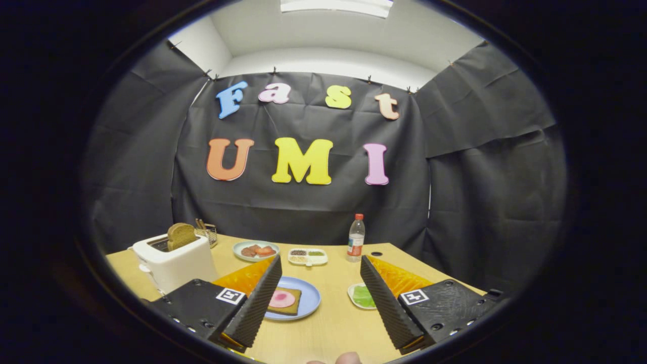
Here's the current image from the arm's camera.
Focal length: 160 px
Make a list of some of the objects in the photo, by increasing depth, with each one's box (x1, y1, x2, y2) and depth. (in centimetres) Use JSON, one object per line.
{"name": "pink ham slice", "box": [269, 290, 296, 308], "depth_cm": 28.3}
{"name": "blue plate", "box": [265, 276, 321, 321], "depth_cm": 31.0}
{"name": "green lettuce", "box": [353, 286, 376, 308], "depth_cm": 32.3}
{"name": "white divided dish", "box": [288, 248, 328, 266], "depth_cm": 58.5}
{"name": "plastic bottle", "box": [347, 214, 365, 262], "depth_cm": 60.0}
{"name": "yellow letter", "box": [271, 138, 333, 185], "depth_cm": 96.1}
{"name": "yellow letter", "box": [325, 85, 351, 109], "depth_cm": 100.2}

